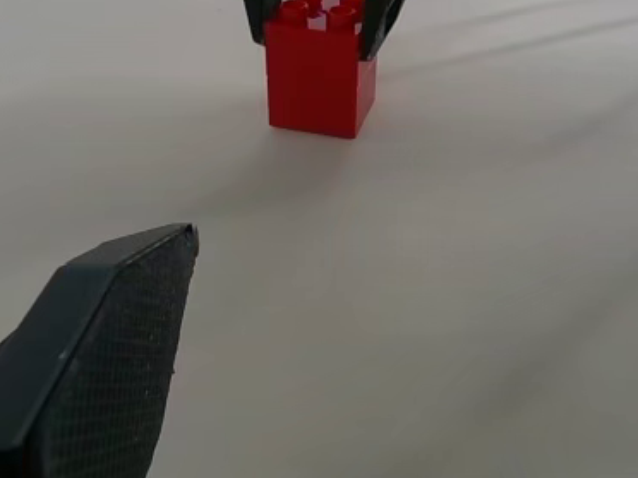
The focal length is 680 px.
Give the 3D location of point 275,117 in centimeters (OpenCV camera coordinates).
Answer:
(-1.5, -4.2, 23.6)

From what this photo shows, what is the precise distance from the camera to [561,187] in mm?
205

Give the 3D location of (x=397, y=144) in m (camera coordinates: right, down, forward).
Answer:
(0.026, -0.032, 0.226)

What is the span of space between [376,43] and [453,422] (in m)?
0.127

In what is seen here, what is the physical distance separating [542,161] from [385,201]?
57mm

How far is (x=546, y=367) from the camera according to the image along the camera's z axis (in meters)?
0.150

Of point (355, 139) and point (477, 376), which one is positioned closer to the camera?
point (477, 376)

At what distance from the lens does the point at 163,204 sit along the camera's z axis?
0.679 ft

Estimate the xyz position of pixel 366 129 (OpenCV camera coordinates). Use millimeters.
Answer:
(17, -38, 234)

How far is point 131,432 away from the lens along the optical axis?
0.077 m

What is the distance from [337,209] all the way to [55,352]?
0.458ft

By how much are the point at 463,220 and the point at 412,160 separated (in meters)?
0.034

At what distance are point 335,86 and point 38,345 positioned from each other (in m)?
0.170

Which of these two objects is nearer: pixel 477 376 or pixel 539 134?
pixel 477 376

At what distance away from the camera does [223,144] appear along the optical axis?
0.757 ft

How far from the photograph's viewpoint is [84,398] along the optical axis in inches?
2.63

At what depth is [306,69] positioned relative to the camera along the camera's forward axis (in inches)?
8.78

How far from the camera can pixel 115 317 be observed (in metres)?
0.074

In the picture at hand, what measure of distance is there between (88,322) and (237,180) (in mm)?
148

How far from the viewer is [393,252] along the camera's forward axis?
18.4 centimetres
